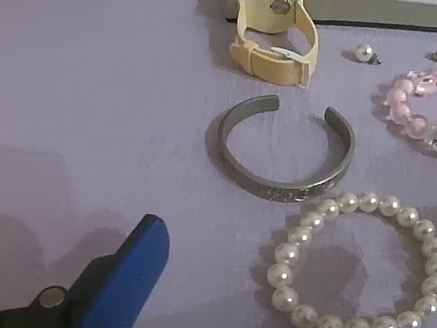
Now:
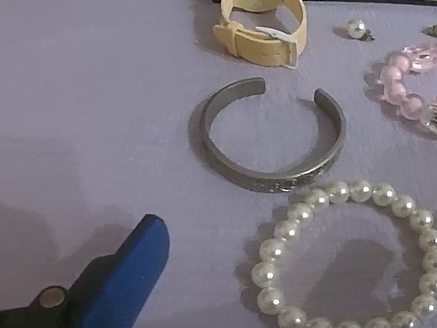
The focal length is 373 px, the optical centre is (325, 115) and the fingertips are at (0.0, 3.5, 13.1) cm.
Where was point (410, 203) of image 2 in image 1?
[413, 213]
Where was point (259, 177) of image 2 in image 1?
[275, 186]
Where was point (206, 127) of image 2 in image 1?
[222, 140]
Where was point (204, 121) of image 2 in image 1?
[221, 135]
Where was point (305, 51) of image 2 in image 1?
[316, 71]
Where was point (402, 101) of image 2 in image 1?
[406, 121]
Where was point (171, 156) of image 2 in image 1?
[190, 167]
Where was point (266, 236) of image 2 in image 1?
[280, 241]
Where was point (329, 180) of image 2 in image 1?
[339, 191]
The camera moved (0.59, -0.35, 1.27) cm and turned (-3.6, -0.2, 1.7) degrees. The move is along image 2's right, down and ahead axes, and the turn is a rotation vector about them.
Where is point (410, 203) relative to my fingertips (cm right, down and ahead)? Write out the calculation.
Same point in image 1: (413, 213)
Lens distortion: too large to triangulate
Depth by eye ≈ 14.4 cm
Right of the camera ≈ 3.4 cm
Down from the camera ≈ 3.5 cm
From the fingertips = (right, down, depth) − fingertips = (3.4, 3.5, 14.4) − (0.0, 3.5, 13.1) = (3.4, 0.0, 1.3) cm
Between the fingers? maybe
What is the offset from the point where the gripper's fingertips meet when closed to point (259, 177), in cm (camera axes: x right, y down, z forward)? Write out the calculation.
Same point in image 1: (275, 186)
Lens distortion: small
With the camera's turn undone = (275, 186) rotated by (3.6, 0.2, -1.7) degrees = (279, 163)
Shift in x = 279 − 259 = 20 px
Pixels from centre = 279 − 325 = -46 px
Depth = (focal length × move right − pixels from centre × move ahead) / shift = (373 × 0.59 − (-46) × 1.27) / 20 = (220.07 − (-58.42)) / 20 = 278.49 / 20 = 13.9 cm
Right of the camera = (x − centre x) × depth / focal length = (259 − 325) × 13.9 / 373 = -2.5 cm
Down from the camera = (y − centre y) × depth / focal length = (177 − 115) × 13.9 / 373 = 2.3 cm
From the fingertips = (right, down, depth) − fingertips = (-2.5, 2.3, 13.9) − (0.0, 3.5, 13.1) = (-2.5, -1.2, 0.8) cm
Between the fingers? maybe
